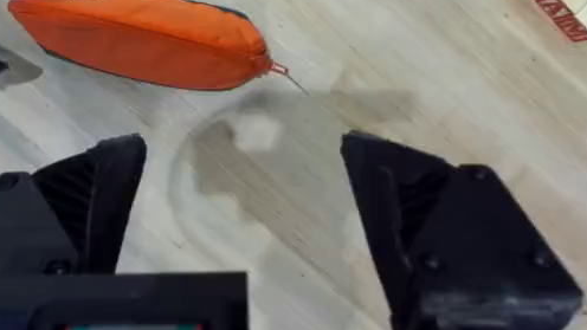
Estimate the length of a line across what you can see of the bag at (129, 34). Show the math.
True size ≈ 23.6 cm
Edge pixels: (12, 15), (270, 58)
Size in pixels = √((270 − 12)² + (58 − 15)²) = 262 px
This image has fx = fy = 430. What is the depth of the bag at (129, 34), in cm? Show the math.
Depth = focal length × true size ÷ size in pixels = 430 × 23.6 ÷ 262 = 38.7 cm
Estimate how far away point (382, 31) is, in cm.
44.7
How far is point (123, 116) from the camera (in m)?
0.45
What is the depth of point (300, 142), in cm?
45.1
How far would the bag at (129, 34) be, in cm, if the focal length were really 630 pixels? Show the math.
Depth = focal length × true size ÷ size in pixels = 630 × 23.6 ÷ 262 = 56.7 cm
